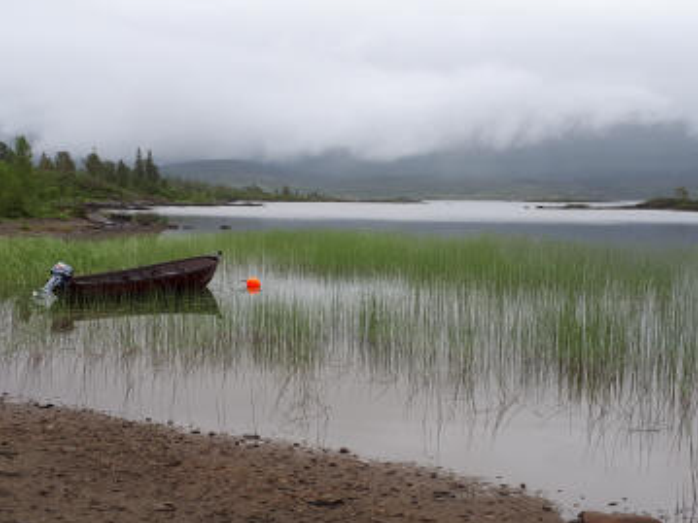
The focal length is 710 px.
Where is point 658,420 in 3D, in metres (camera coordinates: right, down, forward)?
(3.85, 1.98, 8.84)

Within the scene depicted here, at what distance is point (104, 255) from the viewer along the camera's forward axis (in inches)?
1005

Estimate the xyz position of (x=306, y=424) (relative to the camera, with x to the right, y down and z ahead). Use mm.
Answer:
(-533, 2028, 8823)

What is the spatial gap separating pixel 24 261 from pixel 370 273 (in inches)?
446

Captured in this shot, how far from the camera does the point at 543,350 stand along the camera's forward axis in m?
11.7

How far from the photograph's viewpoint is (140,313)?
53.5ft

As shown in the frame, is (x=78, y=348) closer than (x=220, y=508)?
No

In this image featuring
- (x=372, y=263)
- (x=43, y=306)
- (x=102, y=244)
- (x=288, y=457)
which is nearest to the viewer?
(x=288, y=457)

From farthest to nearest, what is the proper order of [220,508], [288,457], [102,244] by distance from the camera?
[102,244] → [288,457] → [220,508]

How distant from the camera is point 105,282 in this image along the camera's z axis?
58.5 ft

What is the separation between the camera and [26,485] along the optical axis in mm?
6095

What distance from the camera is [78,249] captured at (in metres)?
26.2

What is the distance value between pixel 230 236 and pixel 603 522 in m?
30.8

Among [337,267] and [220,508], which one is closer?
[220,508]

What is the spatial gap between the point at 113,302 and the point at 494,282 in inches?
385

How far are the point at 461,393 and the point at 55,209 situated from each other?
2453 inches

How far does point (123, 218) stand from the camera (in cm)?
6472

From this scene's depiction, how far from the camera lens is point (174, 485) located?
20.7 ft

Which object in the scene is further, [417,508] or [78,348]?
[78,348]

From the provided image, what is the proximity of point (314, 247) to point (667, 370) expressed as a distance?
769 inches

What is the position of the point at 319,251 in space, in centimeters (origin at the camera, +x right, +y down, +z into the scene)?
(-115, -38, 2776)

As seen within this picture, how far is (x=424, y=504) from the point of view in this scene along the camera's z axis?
6.17 meters

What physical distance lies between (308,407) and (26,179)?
188 ft
